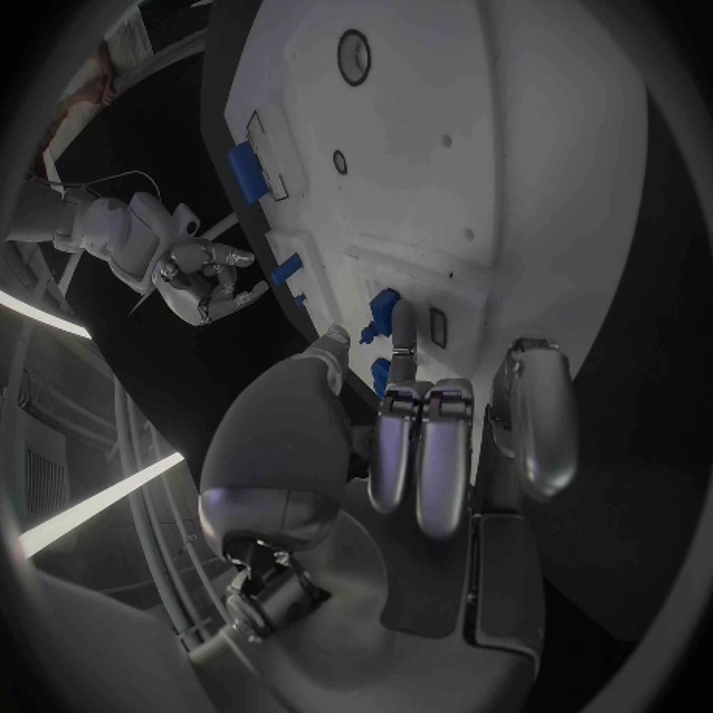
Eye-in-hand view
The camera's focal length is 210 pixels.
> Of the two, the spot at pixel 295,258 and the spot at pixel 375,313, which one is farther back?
The spot at pixel 295,258 lies farther out.
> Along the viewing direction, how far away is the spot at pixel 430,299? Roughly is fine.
The spot at pixel 430,299 sits about 12 cm away.
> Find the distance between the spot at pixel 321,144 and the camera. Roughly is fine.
Roughly 11 cm from the viewpoint.
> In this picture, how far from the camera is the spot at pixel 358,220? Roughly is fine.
Looks like 13 cm.
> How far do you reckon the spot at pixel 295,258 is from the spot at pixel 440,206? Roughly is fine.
~19 cm
